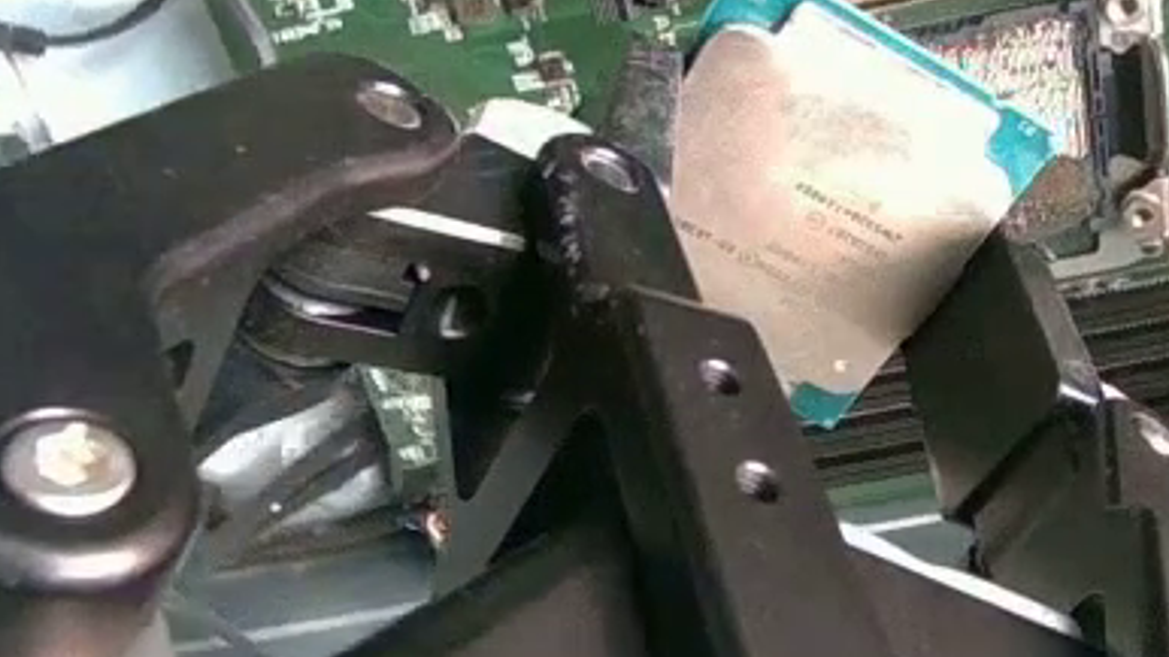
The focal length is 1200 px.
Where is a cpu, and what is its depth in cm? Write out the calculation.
Location: (849, 186)
Endpoints: (682, 77), (946, 290)
Apparent size = √((946 - 682)² + (290 - 77)²) = 339 px
Real size ≈ 4.1 cm
Distance from the camera = focal length · real size / apparent size = 1200 · 4.1 / 339 = 14.5 cm
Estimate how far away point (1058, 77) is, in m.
0.246
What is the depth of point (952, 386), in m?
0.143
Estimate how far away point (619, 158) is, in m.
0.118
